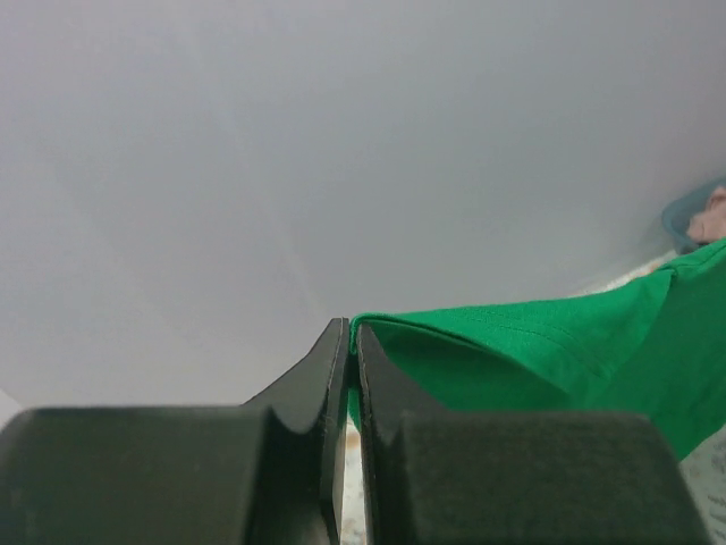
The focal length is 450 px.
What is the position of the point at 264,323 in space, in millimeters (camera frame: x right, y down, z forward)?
(-125, 65, 624)

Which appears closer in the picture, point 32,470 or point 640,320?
point 32,470

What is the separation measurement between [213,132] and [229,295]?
0.688 feet

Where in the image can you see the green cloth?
(533, 352)

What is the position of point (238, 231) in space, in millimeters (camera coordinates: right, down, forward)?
(-142, -56, 548)

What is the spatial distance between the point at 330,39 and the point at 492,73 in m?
0.218

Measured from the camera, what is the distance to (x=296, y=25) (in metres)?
0.459

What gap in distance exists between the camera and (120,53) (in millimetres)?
418

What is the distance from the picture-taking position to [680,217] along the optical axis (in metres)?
0.775

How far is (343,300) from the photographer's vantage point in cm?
65.1

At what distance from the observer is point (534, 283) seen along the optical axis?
2.520 ft

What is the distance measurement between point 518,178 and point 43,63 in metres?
0.587

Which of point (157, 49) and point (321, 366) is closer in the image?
point (321, 366)

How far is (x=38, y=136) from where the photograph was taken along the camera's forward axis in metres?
0.427

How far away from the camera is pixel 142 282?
53.6 cm

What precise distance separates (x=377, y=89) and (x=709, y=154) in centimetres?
64.0

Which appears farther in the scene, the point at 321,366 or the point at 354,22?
the point at 354,22

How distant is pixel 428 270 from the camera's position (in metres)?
0.678
